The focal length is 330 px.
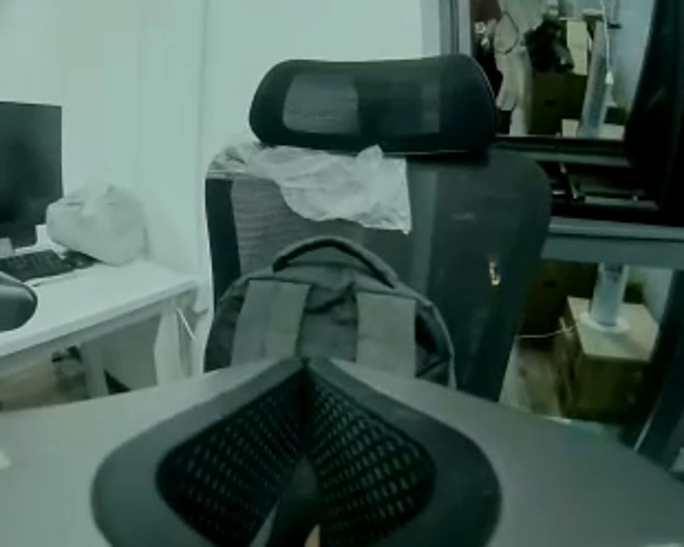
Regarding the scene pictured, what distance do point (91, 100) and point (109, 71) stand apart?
0.175m

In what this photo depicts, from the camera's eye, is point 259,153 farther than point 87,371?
No

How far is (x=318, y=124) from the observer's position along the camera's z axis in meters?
0.511

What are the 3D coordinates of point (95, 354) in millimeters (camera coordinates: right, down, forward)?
(-1049, 397, 1259)

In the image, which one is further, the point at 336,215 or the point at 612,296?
the point at 612,296

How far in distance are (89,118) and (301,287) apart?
4.491 ft

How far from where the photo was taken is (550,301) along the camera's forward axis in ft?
7.404

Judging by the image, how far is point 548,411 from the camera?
65.87 inches

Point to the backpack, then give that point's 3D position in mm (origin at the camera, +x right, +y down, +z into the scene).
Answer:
[327, 294], at (-17, 26, 408)

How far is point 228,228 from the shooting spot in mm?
552

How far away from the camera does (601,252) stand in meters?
0.816

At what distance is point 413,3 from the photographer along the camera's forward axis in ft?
1.759

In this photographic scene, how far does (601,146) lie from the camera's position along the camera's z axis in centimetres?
118.5

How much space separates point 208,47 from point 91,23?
0.855 metres

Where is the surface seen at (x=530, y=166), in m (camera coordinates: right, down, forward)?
(0.292, -0.152, 0.462)

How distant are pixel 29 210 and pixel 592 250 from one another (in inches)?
67.70

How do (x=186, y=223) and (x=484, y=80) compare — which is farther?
(x=186, y=223)

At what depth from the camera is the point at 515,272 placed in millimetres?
486
